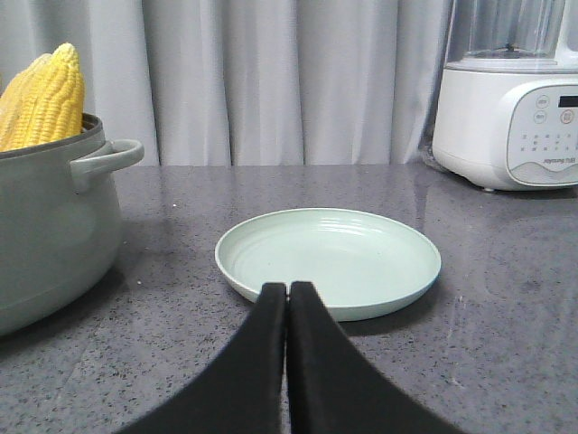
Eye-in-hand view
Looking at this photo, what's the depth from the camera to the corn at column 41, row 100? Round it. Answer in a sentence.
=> The camera sees the corn at column 41, row 100 at a depth of 15 in.
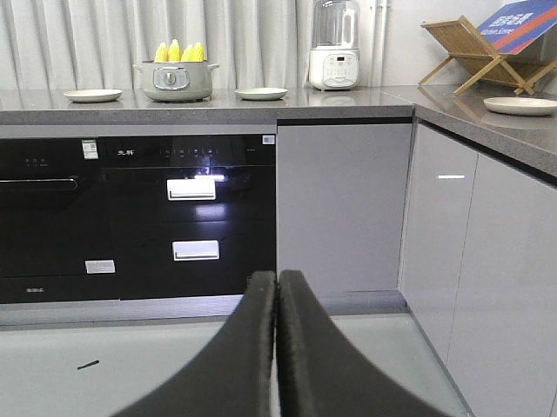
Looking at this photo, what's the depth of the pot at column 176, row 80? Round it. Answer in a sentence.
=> The camera sees the pot at column 176, row 80 at a depth of 57 in.
